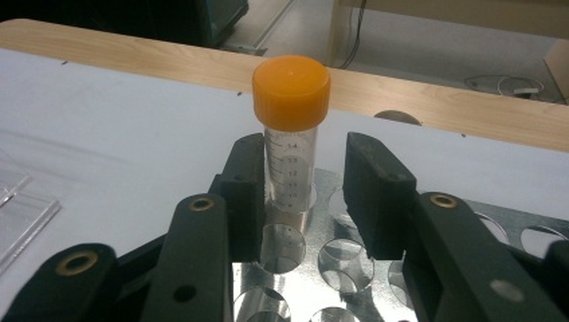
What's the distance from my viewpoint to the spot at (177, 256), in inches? 2.1in
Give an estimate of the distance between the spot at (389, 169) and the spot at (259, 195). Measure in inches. 1.4in
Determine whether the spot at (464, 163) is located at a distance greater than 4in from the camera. yes
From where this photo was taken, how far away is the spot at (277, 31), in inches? 72.4in
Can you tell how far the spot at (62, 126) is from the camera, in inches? 9.7in
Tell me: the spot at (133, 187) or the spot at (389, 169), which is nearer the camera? the spot at (389, 169)
